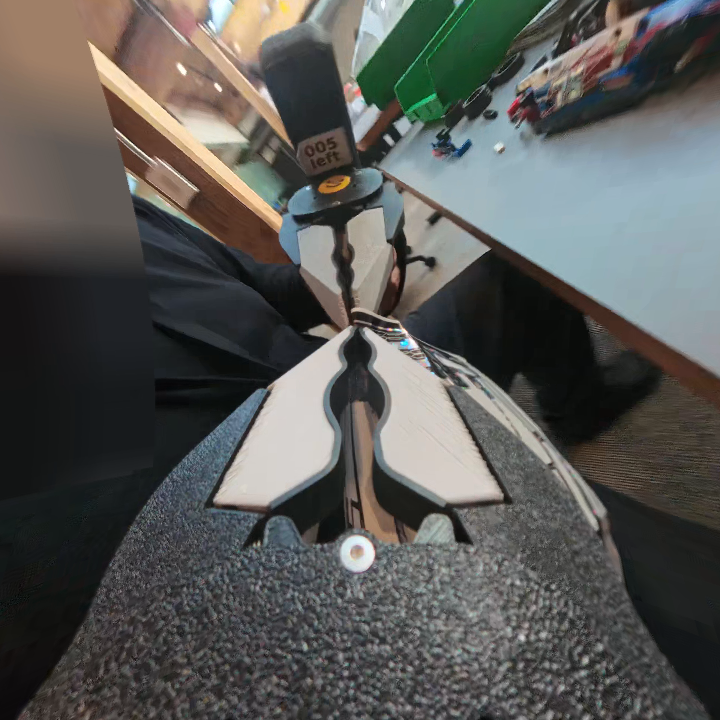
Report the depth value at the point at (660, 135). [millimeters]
205
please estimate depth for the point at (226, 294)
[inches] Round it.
12
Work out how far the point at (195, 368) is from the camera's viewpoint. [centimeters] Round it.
23
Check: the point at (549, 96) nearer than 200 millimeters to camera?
No
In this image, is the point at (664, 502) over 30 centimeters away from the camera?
Yes
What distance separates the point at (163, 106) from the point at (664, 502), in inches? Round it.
264
